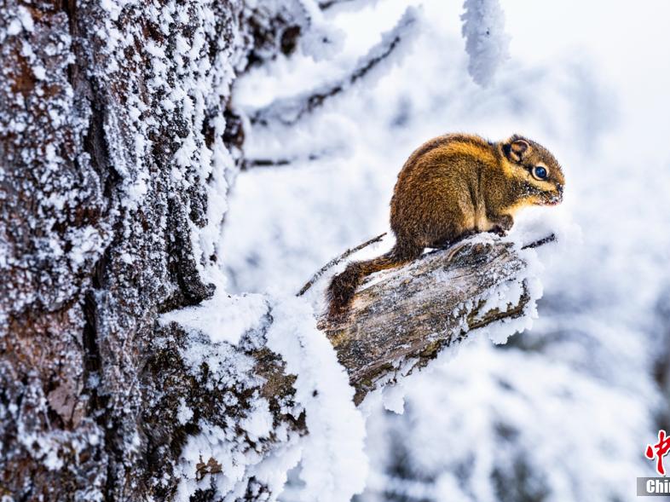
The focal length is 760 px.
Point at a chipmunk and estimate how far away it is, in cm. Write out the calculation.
Pixel: (456, 199)
Endpoints: (328, 285), (541, 146)
Size in the image = sqrt((541 - 328)^2 + (285 - 146)^2) = 254 px
Real size ≈ 16.4 cm
Distance from the camera = focal length * real size / size in the image = 760 * 16.4 / 254 = 49.1 cm
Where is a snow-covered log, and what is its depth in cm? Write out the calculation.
Pixel: (425, 309)
Endpoints: (338, 359), (522, 258)
Size in the image = sqrt((522 - 338)^2 + (359 - 258)^2) = 210 px
Real size ≈ 10.3 cm
Distance from the camera = focal length * real size / size in the image = 760 * 10.3 / 210 = 37.3 cm
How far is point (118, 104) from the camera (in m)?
0.30
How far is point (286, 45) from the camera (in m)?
0.56
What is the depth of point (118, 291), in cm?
30.7
